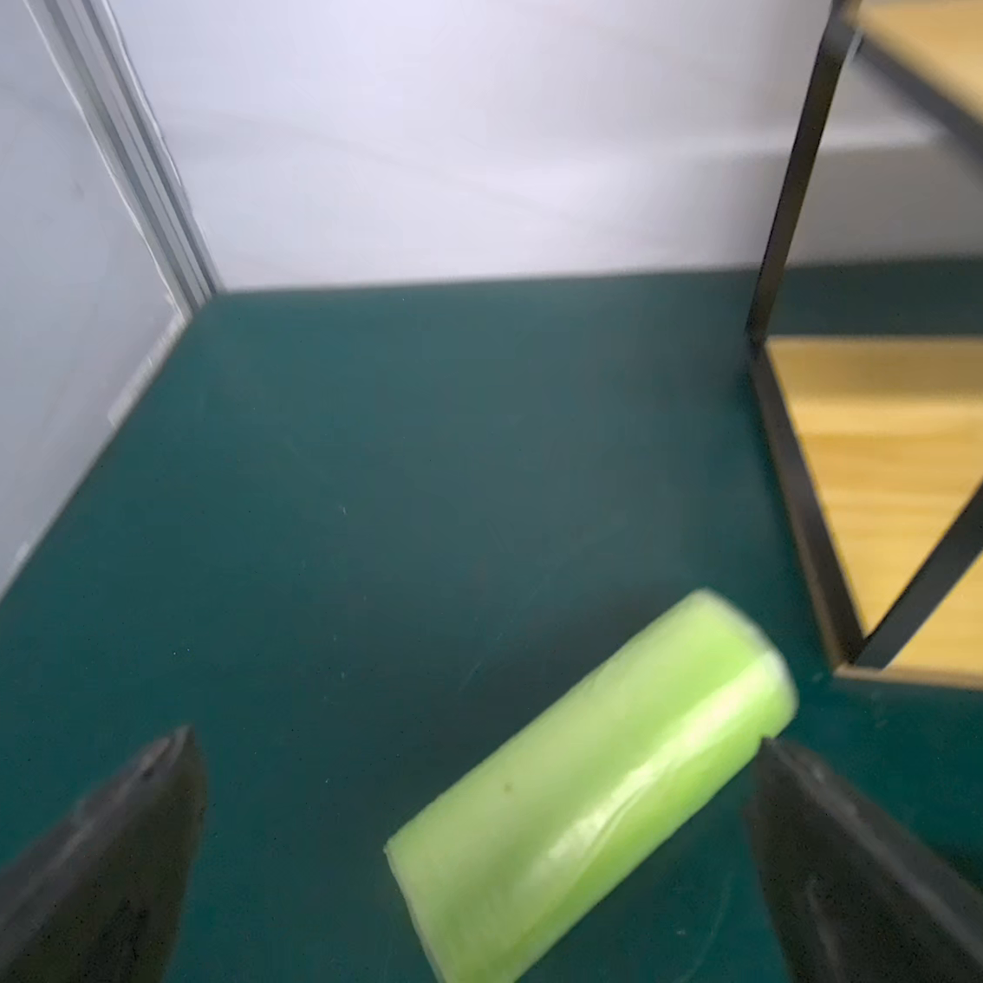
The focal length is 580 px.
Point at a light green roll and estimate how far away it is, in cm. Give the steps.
Pixel: (529, 840)
Edge pixels: (420, 936), (767, 641)
Span in the image = √((767 − 420)² + (936 − 641)²) = 455 px
Real span ≈ 13.7 cm
Distance = focal length × real span / span in the image = 580 × 13.7 / 455 = 17.5 cm
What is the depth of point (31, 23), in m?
0.367
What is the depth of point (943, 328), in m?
0.366
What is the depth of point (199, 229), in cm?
49.7
